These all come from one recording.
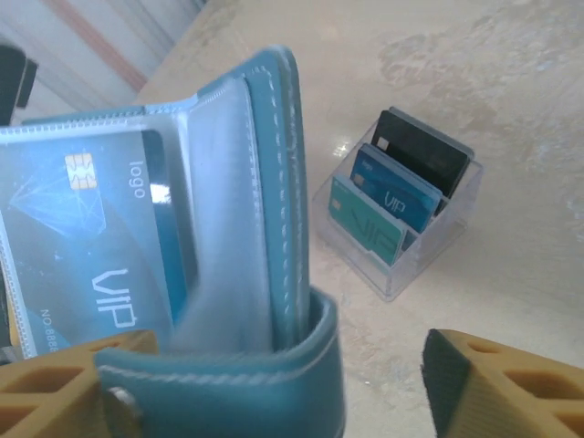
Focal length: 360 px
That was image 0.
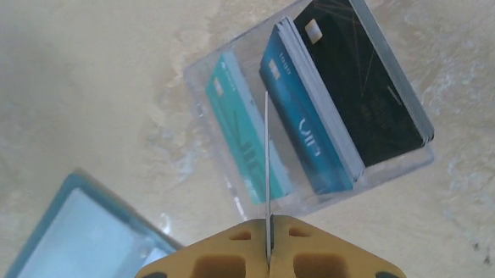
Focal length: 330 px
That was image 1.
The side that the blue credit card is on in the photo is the right.
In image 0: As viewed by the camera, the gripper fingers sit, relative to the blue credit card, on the left.
